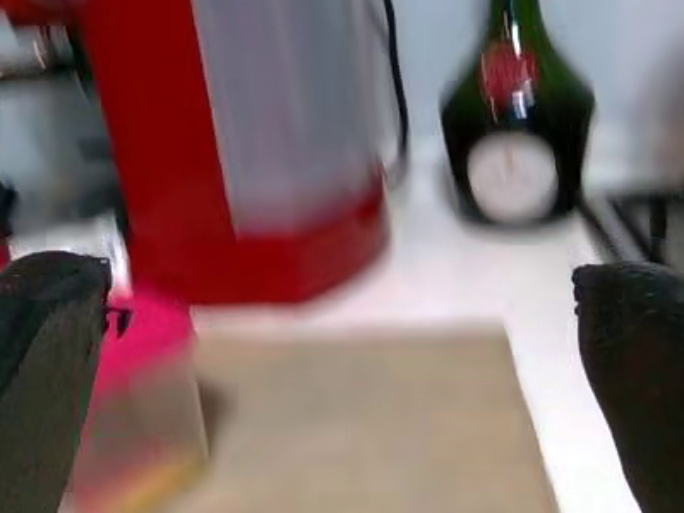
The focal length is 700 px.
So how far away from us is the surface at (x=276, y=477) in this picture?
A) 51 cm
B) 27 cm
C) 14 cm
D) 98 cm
B) 27 cm
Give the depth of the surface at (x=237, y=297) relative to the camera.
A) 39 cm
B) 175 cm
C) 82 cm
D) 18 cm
A) 39 cm
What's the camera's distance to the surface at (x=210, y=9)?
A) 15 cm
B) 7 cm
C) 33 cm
C) 33 cm
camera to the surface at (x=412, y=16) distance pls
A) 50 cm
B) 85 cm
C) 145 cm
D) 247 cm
A) 50 cm
